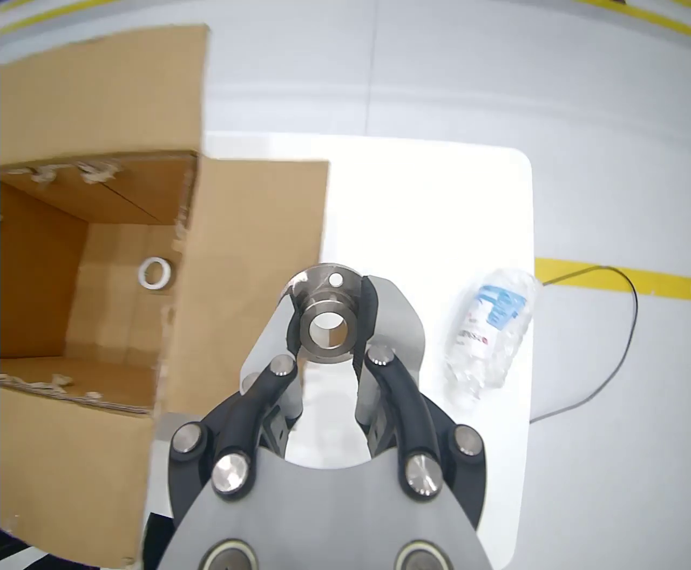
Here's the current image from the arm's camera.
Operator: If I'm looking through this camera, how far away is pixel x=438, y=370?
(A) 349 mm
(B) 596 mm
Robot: A
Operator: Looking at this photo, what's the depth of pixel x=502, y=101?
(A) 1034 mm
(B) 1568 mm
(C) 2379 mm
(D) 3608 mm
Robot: A
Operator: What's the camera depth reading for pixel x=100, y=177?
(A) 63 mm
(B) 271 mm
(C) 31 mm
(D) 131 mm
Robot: B
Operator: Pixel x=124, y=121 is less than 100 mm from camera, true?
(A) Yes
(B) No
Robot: B
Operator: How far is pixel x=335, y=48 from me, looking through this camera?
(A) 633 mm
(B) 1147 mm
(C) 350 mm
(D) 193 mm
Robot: B
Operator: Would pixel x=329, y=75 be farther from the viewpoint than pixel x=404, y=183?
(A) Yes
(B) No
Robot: A
